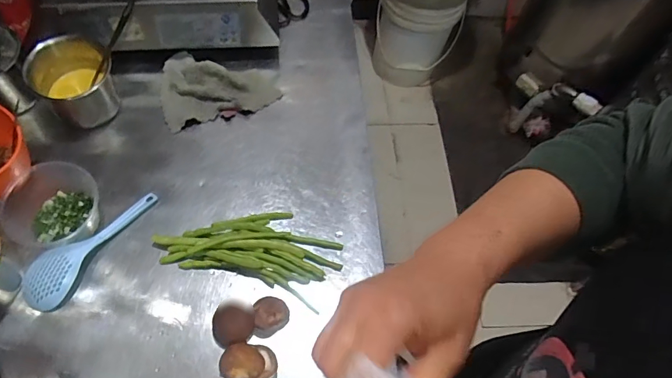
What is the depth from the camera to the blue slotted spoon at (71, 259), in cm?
68.2
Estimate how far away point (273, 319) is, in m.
0.623
